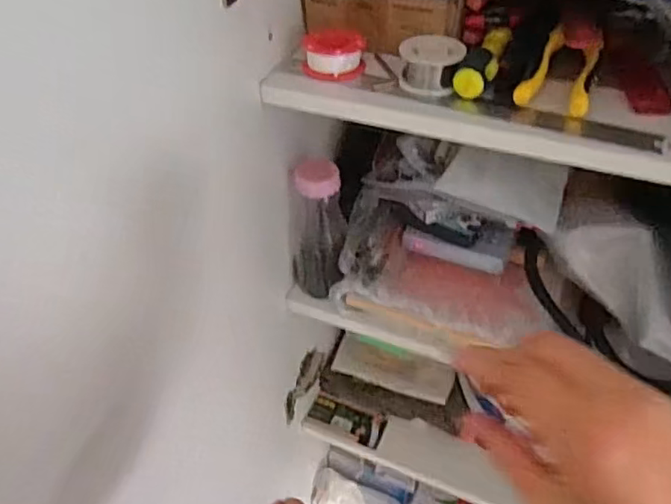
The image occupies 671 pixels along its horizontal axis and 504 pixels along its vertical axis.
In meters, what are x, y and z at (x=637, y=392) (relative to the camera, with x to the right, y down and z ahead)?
(0.120, 0.055, 0.245)

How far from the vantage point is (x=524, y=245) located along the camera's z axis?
0.651 metres

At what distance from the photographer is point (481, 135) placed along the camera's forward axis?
489 mm

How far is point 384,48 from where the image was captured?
0.538 meters

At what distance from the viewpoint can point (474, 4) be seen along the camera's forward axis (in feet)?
1.652

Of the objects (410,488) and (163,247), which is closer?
(163,247)

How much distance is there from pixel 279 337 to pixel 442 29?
38.3cm

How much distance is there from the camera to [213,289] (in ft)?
1.716

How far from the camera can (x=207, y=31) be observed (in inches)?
16.51

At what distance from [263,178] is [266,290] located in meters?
0.134

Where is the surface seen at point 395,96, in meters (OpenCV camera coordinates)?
(0.050, -0.132, 0.500)

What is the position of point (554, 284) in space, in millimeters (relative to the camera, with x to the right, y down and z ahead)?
(240, 34, 664)

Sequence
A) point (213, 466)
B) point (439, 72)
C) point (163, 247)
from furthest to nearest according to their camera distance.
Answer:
point (213, 466)
point (439, 72)
point (163, 247)

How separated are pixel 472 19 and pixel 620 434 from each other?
1.266 ft

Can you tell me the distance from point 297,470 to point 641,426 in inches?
28.65

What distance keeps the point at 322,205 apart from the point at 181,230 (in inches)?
8.49

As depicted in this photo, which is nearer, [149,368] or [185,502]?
[149,368]

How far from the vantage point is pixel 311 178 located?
603 mm

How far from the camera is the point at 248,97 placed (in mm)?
499

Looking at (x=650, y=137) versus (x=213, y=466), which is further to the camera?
(x=213, y=466)

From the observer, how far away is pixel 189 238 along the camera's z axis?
1.497ft

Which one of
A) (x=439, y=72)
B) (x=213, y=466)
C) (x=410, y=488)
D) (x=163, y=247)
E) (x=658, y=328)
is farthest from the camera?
(x=410, y=488)

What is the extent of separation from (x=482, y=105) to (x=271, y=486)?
0.561m
